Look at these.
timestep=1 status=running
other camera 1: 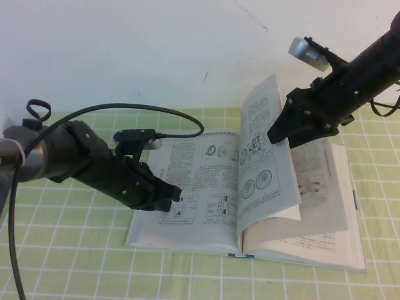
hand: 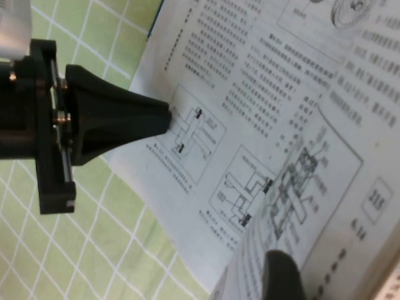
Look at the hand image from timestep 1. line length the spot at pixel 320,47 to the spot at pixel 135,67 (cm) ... 15
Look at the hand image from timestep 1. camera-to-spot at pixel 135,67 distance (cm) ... 34
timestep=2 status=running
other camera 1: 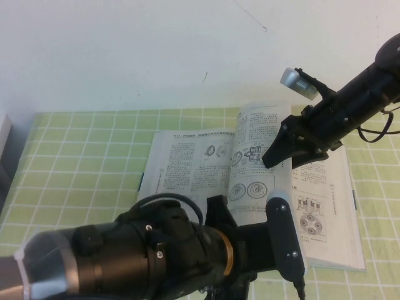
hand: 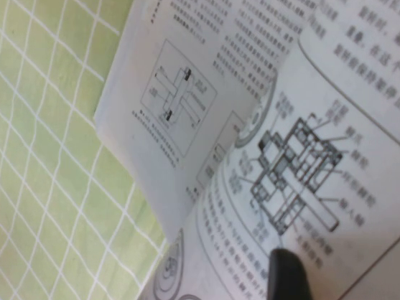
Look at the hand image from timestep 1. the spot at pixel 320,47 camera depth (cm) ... 24
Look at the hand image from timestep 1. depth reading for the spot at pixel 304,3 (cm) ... 25
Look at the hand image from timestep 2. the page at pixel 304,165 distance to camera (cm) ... 13
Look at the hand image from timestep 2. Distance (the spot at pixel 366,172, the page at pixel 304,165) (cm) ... 2
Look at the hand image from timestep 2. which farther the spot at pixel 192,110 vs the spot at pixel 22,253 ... spot at pixel 22,253
